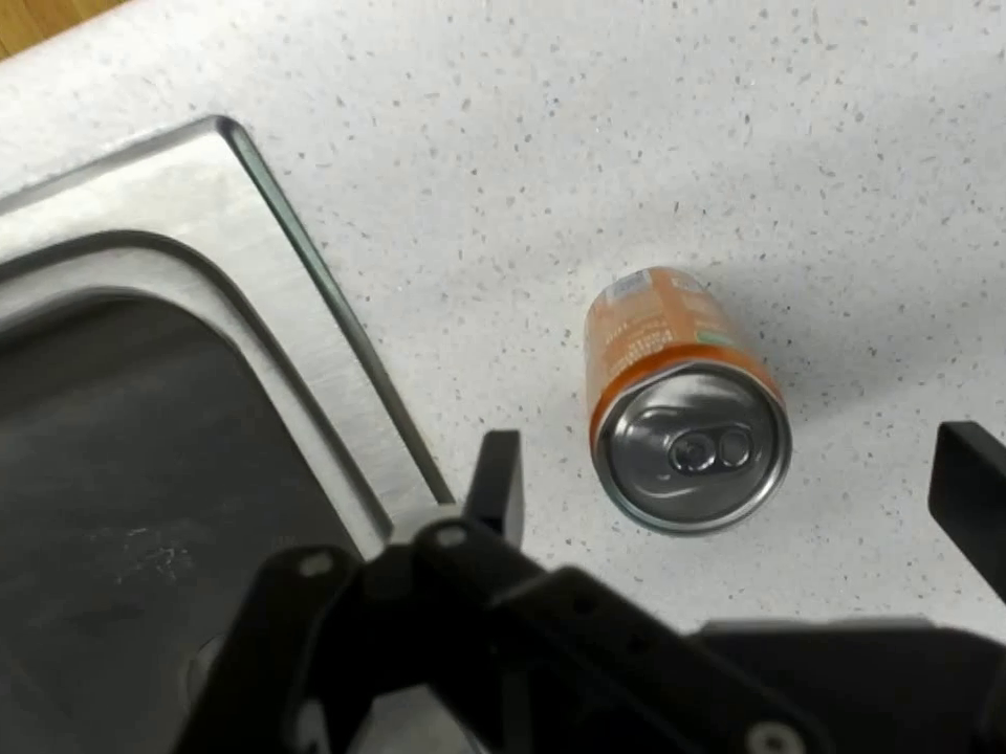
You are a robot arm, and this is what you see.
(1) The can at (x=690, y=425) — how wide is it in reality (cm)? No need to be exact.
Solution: 5
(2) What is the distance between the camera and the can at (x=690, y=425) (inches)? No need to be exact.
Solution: 8
